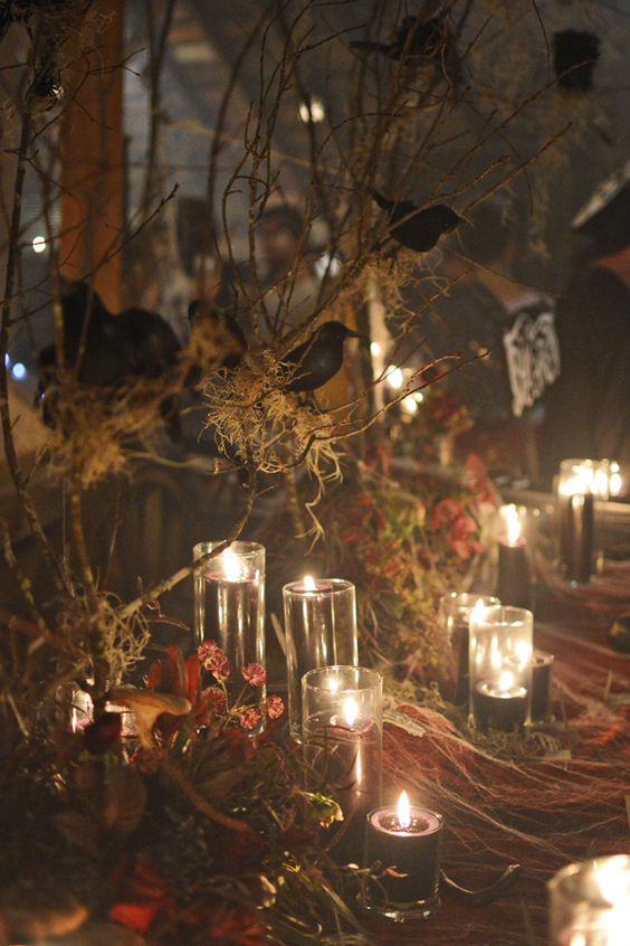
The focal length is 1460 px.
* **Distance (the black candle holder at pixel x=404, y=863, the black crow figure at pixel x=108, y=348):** 0.57 meters
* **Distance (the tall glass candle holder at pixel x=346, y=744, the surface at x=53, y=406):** 0.45 meters
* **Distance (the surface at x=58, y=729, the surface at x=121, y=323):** 0.38 meters
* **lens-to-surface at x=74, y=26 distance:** 1.41 meters
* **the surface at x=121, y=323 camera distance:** 1.30 meters
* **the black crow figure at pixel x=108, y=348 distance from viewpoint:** 1.27 meters
